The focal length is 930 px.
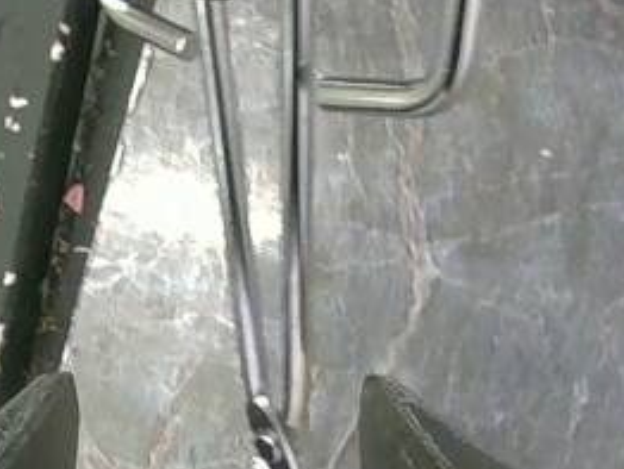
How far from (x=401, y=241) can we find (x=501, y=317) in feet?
0.09

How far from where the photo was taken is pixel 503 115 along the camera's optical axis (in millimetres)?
193

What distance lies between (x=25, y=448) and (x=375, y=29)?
119 millimetres

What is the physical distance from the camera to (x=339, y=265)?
0.20 m

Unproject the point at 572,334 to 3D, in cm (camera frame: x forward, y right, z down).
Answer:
(19.6, 5.3, 2.1)

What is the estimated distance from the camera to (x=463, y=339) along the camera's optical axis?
0.656 feet

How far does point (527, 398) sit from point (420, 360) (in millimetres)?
24

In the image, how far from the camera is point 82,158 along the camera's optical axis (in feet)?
0.69

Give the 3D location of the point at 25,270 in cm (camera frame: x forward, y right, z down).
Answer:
(21.4, -6.8, 0.8)

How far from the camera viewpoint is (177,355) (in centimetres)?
21.1

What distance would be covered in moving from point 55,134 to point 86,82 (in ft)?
0.04

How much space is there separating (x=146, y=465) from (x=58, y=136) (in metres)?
0.08

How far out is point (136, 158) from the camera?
206 mm

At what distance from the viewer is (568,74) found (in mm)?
190

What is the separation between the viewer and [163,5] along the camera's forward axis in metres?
0.20

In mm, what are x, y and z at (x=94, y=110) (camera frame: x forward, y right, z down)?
(208, -49, -28)

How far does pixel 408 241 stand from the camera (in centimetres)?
19.9

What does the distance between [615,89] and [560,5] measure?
0.02m
